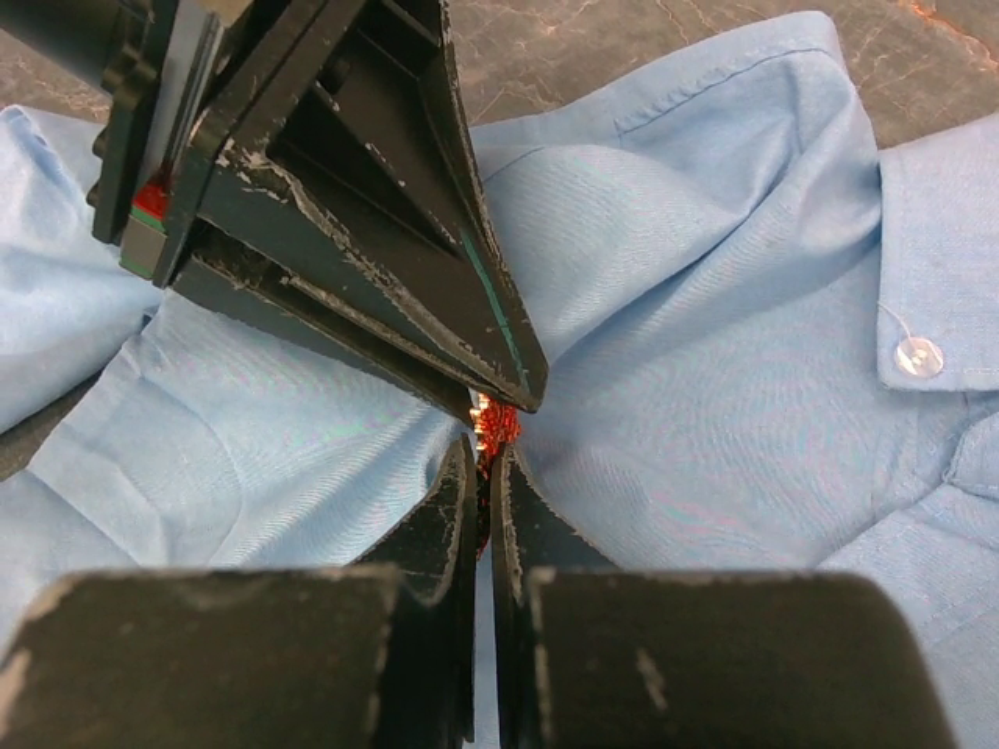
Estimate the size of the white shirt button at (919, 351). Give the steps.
True size ≈ 1.1 cm
Edge pixels: (919, 337), (919, 376)
Apparent size = 376 - 337 = 39 px
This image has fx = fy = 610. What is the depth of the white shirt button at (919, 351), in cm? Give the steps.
Distance = focal length × true size / apparent size = 610 × 1.1 / 39 = 17.2 cm
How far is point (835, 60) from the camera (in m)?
0.179
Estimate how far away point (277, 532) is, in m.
0.174
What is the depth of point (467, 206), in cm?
14.3
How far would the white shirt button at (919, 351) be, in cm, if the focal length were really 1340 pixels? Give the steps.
Distance = focal length × true size / apparent size = 1340 × 1.1 / 39 = 37.8 cm
